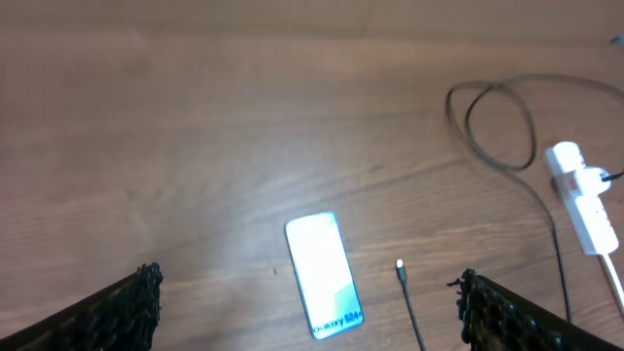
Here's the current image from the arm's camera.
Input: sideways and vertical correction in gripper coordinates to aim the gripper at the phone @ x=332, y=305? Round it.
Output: 3 centimeters to the right; 27 centimeters down
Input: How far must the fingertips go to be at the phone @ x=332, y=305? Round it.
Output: 36 centimeters
